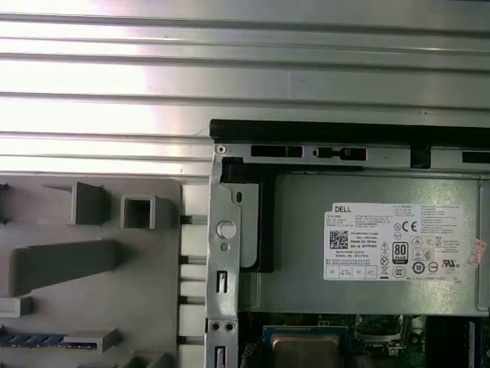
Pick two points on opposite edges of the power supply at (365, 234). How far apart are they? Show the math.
Actual size ≈ 7.8 cm
Opposite edges: (364, 313), (366, 171)
Apparent size = √((366 − 364)² + (313 − 171)²) = 142 px
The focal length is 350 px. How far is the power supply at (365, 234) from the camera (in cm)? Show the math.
Depth = focal length × actual size ÷ apparent size = 350 × 7.8 ÷ 142 = 19.2 cm
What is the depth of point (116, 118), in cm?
35.3
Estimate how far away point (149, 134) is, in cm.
35.3
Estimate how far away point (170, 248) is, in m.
0.345
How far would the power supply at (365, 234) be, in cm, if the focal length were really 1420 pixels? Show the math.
Depth = focal length × actual size ÷ apparent size = 1420 × 7.8 ÷ 142 = 78.0 cm
